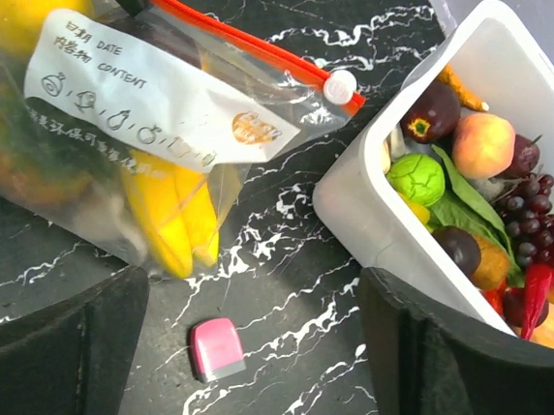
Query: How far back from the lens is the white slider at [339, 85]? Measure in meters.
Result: 0.222
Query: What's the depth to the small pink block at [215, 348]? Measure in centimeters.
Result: 37.8
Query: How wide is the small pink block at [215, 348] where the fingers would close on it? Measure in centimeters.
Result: 4.7
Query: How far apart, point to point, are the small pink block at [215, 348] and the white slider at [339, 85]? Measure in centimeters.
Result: 25.8
